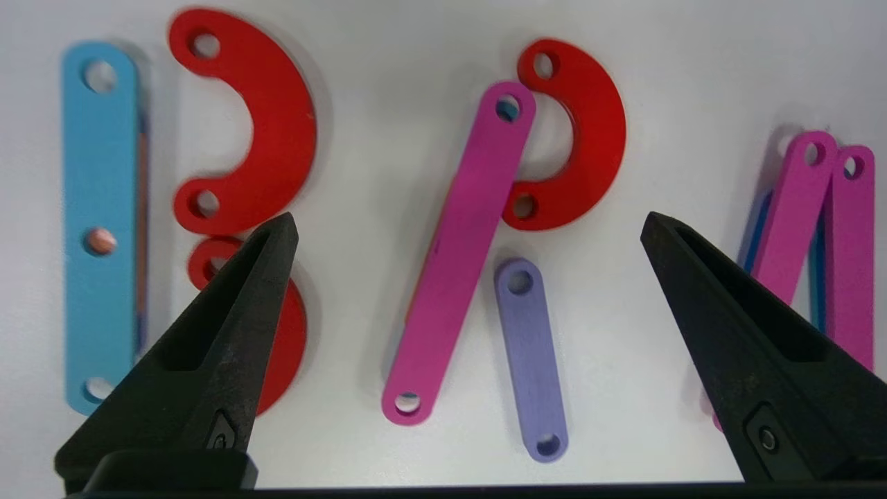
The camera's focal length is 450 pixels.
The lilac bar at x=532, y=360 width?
19 mm
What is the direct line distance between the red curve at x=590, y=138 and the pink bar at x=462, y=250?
62 mm
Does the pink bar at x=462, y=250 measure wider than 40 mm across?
no
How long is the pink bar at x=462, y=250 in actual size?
132 mm
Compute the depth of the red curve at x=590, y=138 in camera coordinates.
164 mm
